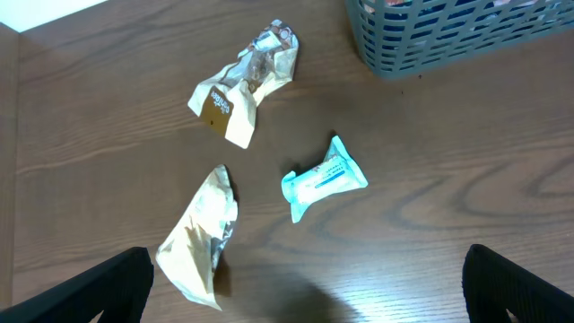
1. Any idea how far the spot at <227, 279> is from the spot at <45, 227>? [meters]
0.385
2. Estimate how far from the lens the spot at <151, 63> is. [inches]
22.6
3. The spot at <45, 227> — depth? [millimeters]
552
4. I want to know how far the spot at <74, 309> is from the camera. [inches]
2.4
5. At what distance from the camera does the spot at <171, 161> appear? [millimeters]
521
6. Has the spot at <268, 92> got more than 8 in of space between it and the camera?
yes
